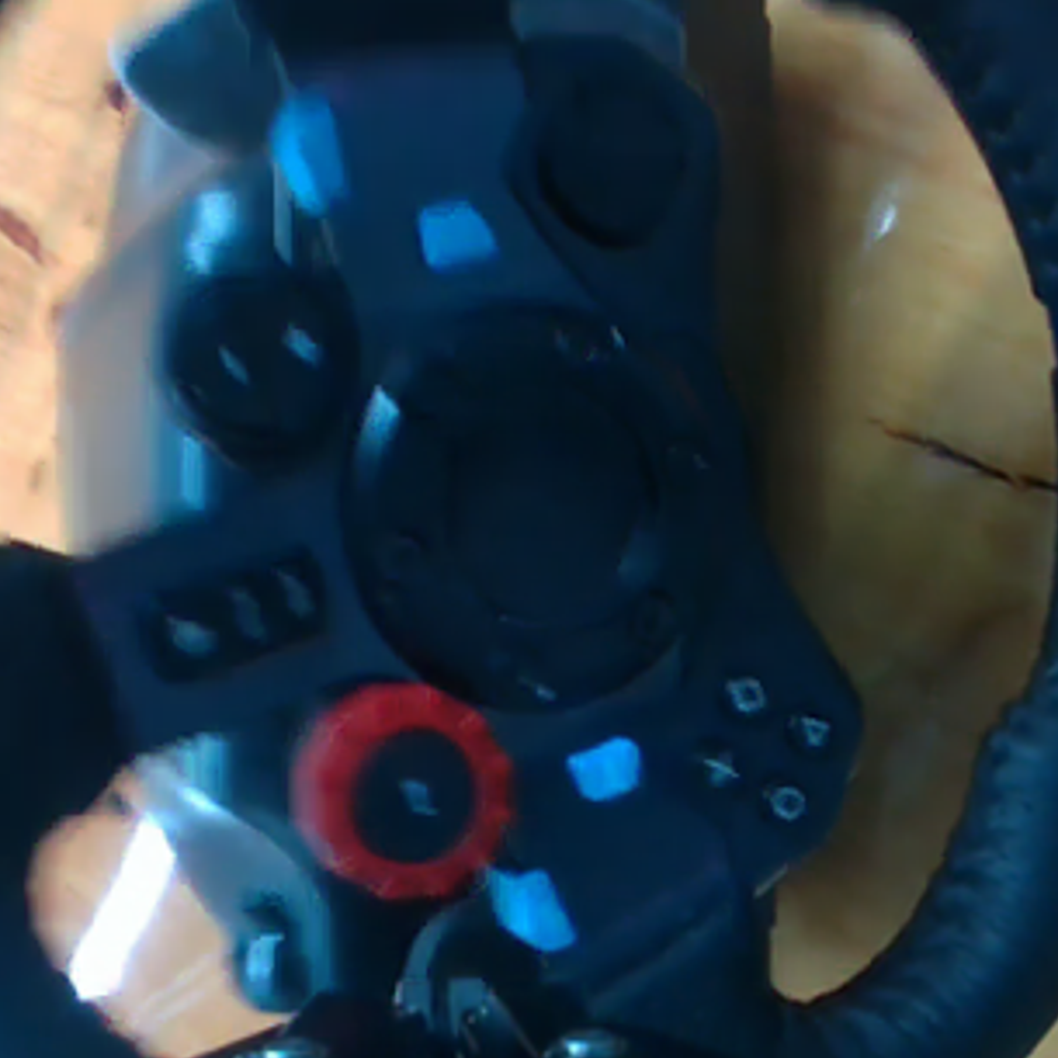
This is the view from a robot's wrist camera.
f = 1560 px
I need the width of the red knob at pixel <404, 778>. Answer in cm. 4 cm
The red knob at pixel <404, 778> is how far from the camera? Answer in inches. 10 in
